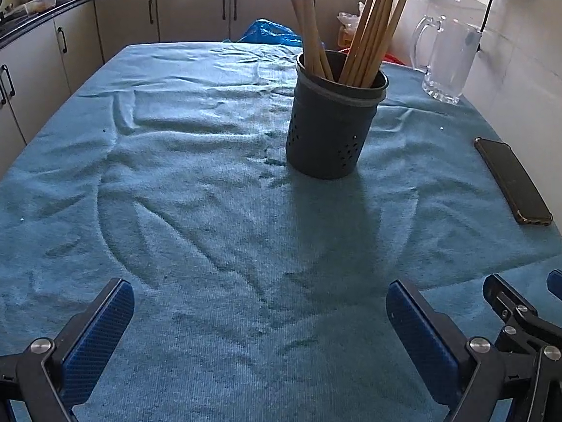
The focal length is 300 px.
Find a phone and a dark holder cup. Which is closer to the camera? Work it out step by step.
Phone: pixel (507, 180), depth ~ 30.1 cm
Dark holder cup: pixel (332, 116), depth ~ 23.4 cm
Depths: 23.4 < 30.1
Closer to the camera: dark holder cup
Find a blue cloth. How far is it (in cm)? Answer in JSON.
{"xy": [262, 376], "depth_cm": 15.9}
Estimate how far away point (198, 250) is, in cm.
22.1
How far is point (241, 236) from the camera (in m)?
0.23
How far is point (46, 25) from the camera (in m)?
0.84
